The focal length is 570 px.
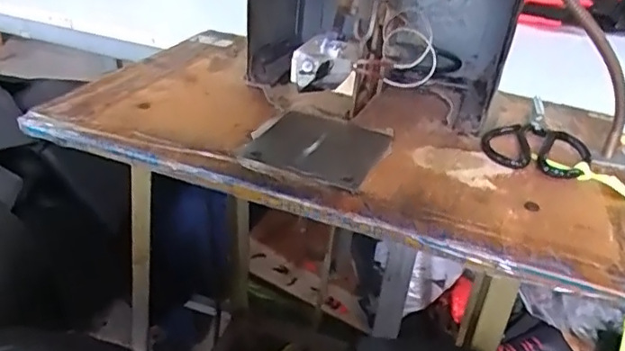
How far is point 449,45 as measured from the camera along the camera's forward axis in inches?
31.05

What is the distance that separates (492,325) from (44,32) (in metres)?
0.957

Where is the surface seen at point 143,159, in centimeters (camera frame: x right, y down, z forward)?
(-16.2, -1.5, 55.0)

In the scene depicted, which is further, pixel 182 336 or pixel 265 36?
pixel 182 336

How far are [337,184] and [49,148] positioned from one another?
1.755ft

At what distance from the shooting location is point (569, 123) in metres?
0.703

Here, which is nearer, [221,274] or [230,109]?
[230,109]

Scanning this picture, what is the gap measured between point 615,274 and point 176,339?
1070 millimetres

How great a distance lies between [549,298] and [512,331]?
4.50 inches

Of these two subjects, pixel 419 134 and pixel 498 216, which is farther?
pixel 419 134

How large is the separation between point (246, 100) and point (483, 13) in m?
0.329

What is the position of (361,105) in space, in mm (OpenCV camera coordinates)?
(60, -85, 698)

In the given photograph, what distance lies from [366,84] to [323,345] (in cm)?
66.4

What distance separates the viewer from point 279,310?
1.227m

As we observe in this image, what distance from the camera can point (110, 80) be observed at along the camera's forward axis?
2.273ft

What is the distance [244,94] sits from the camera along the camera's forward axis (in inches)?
27.51

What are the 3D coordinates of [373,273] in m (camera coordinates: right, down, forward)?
(0.126, 0.203, 1.188)

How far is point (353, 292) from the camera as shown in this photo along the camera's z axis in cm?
124.0

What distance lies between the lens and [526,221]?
50.8cm

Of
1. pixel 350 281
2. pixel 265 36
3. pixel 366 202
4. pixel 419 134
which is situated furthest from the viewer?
pixel 350 281

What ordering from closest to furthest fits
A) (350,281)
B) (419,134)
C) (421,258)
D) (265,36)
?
(419,134) < (265,36) < (421,258) < (350,281)

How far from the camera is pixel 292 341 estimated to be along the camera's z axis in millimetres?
1220

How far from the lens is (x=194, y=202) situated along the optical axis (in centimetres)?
111.3
